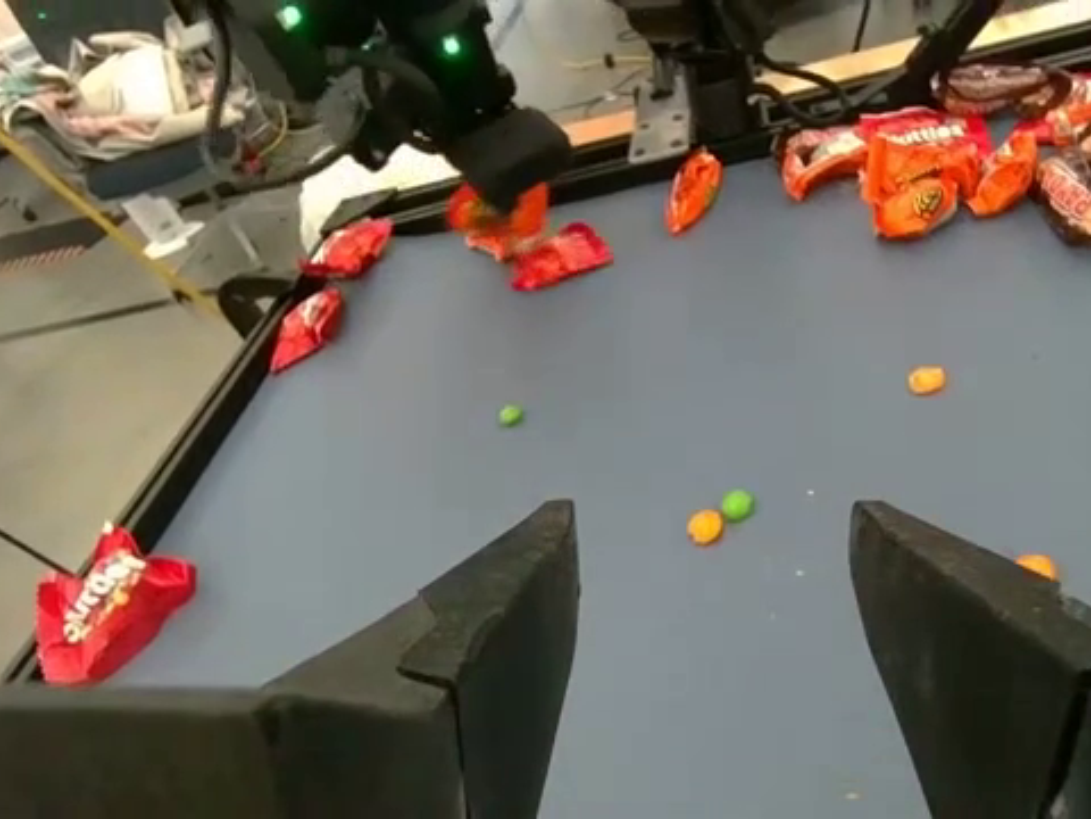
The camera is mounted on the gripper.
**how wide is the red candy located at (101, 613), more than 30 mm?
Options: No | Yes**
Yes

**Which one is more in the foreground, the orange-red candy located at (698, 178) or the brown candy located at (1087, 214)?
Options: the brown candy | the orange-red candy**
the brown candy

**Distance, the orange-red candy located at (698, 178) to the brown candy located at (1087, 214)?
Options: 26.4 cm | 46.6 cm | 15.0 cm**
26.4 cm

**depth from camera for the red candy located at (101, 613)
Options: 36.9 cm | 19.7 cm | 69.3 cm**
36.9 cm

